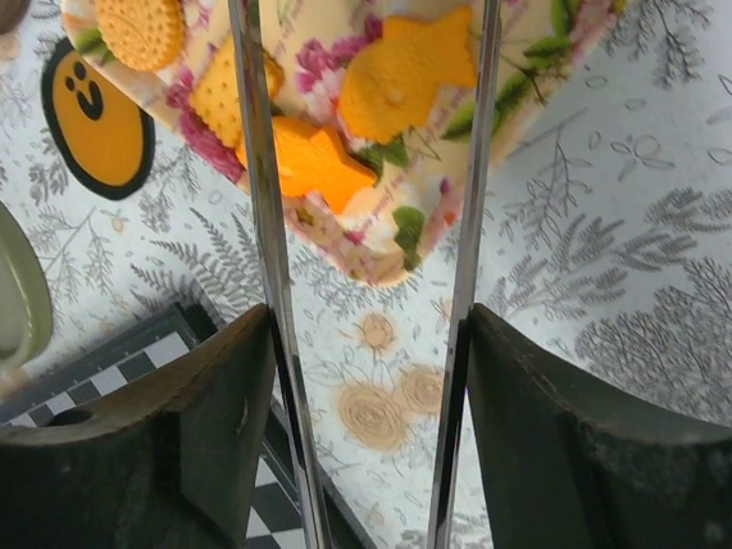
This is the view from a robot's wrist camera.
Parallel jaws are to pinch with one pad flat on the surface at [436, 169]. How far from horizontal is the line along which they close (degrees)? 89
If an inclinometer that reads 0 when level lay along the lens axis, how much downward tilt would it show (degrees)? 54
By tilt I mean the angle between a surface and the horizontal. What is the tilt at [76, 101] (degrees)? 1
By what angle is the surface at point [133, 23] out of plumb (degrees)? 88
